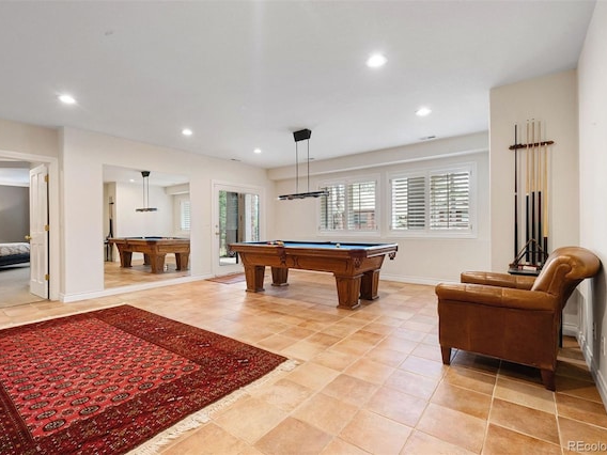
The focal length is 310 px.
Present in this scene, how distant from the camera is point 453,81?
331 centimetres

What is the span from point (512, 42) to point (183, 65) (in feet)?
9.37

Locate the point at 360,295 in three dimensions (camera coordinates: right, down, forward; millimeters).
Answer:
(862, 1033, 4734)

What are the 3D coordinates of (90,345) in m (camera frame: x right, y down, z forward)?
(-2.01, 1.11, 2.86)

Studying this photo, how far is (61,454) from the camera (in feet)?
4.84

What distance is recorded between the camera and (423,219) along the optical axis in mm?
5987

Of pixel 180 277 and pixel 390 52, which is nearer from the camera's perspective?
pixel 390 52

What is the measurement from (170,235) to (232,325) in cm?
825

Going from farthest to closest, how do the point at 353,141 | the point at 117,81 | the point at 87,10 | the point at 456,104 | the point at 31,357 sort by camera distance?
the point at 353,141 > the point at 456,104 > the point at 117,81 > the point at 31,357 > the point at 87,10

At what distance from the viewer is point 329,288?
546cm

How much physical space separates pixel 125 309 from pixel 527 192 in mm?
5020

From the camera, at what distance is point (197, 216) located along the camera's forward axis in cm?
639

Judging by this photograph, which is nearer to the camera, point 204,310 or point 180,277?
point 204,310

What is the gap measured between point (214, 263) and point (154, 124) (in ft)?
10.5

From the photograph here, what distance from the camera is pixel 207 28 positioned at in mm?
2332

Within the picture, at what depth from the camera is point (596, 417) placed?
1.85 meters

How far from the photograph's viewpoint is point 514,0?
2.12 meters

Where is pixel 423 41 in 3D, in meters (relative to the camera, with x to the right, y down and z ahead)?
(0.98, -1.52, 2.55)

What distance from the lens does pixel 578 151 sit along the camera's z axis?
3.00 m

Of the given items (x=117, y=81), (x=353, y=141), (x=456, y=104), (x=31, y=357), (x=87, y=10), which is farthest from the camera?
(x=353, y=141)

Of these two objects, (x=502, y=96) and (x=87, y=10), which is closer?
(x=87, y=10)

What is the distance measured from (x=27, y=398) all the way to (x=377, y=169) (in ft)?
20.2

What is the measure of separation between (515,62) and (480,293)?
220 cm
